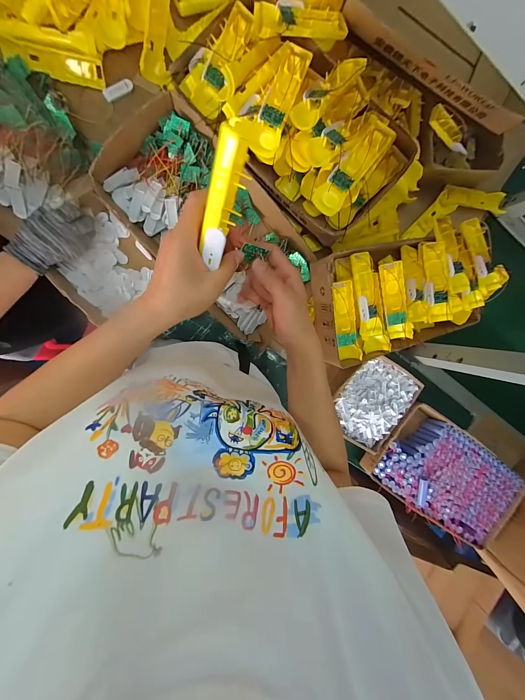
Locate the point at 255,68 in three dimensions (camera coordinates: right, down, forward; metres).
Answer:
(-0.011, -0.467, 0.476)

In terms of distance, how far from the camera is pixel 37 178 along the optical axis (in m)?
0.53

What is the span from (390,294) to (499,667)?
1600 mm

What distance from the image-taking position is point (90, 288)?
57.2 centimetres

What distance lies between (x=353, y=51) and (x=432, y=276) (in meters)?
0.45

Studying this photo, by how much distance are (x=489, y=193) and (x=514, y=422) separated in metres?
0.99

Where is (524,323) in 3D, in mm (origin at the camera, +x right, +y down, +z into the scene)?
(840, -85, 919)

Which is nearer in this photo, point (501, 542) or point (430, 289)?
point (430, 289)

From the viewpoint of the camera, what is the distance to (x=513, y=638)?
1.06m

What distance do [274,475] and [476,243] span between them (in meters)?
0.65

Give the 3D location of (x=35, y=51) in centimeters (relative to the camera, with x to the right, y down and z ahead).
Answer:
(-38.8, -51.0, 49.0)

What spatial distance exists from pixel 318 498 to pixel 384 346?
434mm

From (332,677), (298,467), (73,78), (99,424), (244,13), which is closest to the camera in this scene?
(332,677)

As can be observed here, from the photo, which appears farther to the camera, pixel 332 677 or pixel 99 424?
pixel 99 424

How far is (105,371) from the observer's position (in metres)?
0.30

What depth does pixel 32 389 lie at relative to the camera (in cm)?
29.9

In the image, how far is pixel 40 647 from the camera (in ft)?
0.41

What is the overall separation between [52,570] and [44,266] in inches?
20.66

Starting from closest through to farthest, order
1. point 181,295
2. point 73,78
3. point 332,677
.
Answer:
point 332,677, point 181,295, point 73,78

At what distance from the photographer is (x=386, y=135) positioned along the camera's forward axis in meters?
0.47

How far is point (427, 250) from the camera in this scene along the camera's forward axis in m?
0.58

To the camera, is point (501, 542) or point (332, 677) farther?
point (501, 542)

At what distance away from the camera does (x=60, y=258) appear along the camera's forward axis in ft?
1.68
